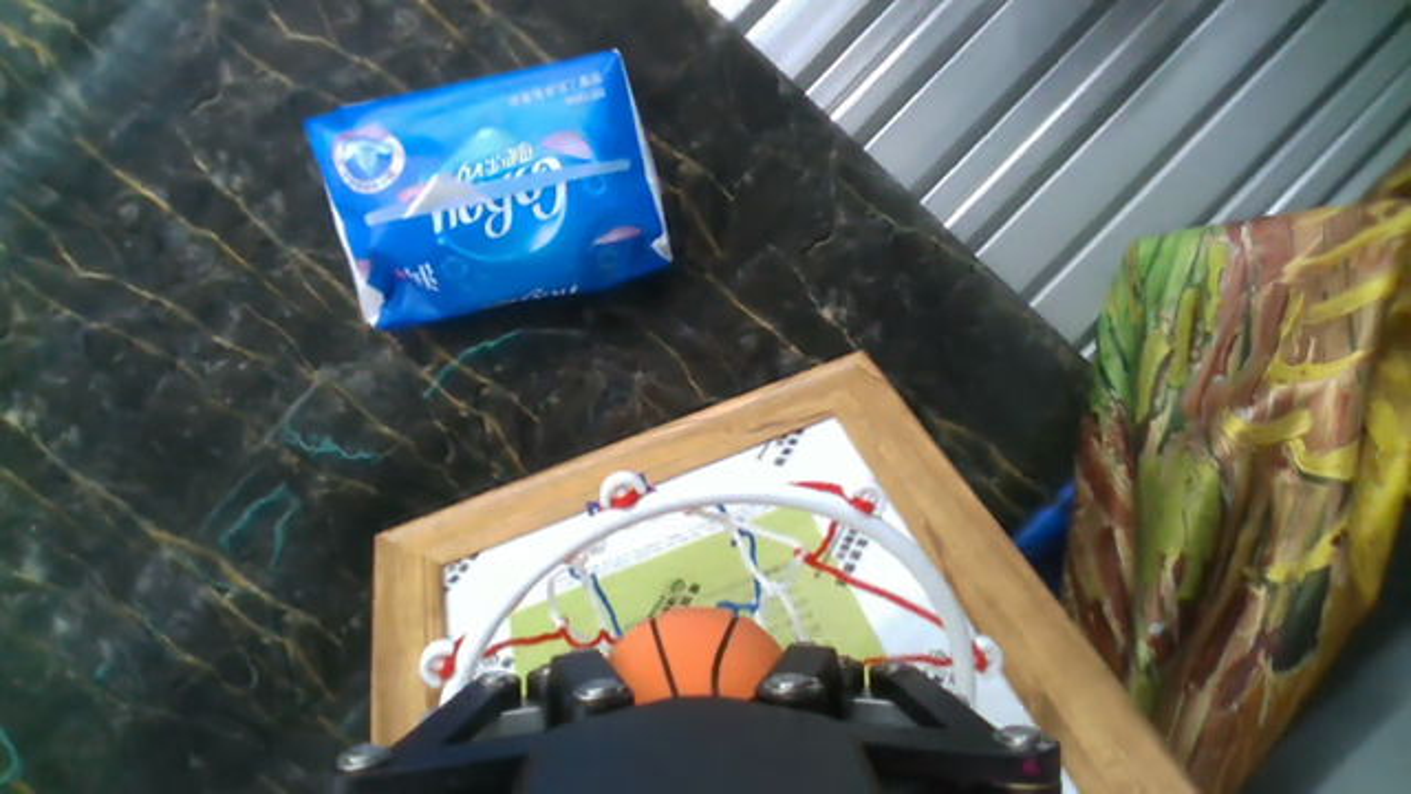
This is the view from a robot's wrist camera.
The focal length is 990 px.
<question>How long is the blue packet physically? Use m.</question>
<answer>0.138 metres</answer>
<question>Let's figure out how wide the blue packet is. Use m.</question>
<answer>0.096 metres</answer>
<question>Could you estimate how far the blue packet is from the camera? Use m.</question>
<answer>0.427 metres</answer>
